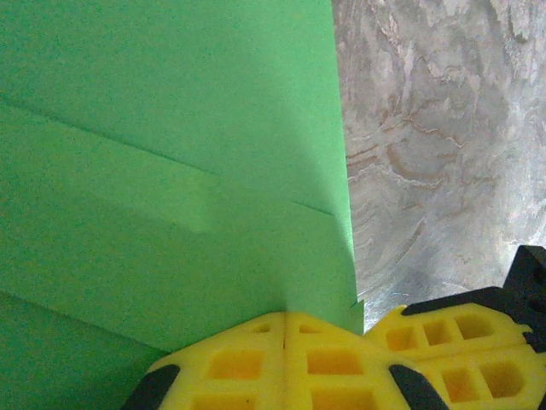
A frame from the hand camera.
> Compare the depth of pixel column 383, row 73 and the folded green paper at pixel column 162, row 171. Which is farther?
Pixel column 383, row 73.
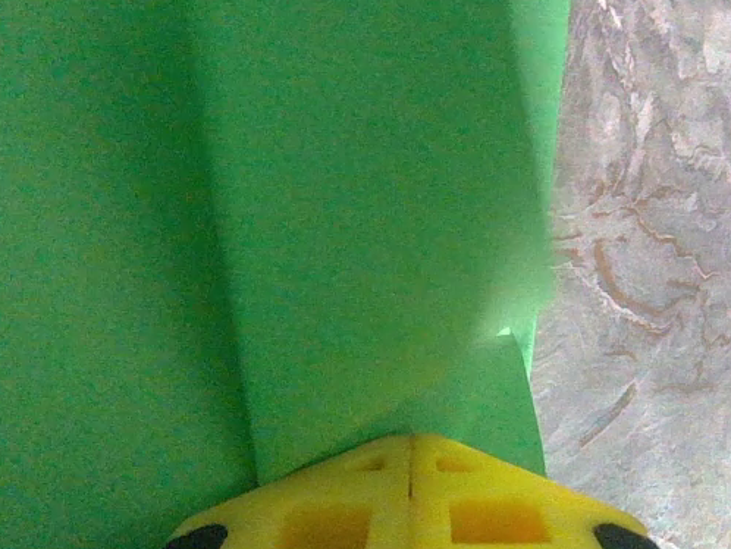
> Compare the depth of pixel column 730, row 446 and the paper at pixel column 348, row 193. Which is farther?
Pixel column 730, row 446.
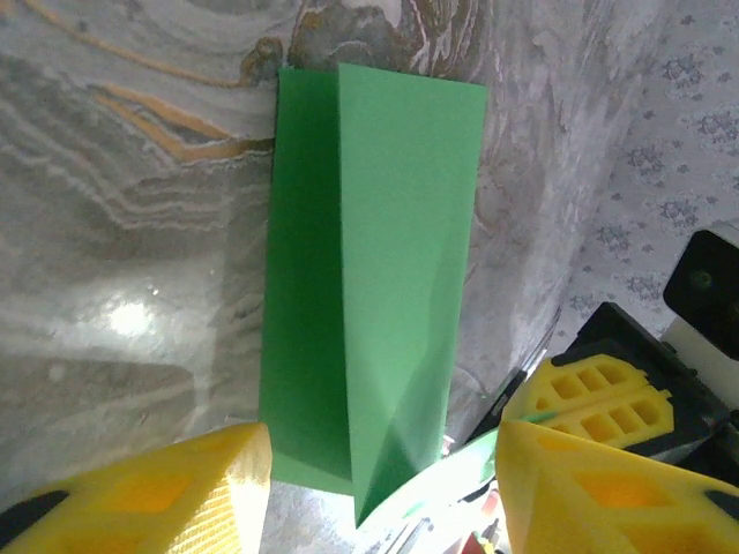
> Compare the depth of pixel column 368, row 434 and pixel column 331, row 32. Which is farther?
Pixel column 368, row 434.
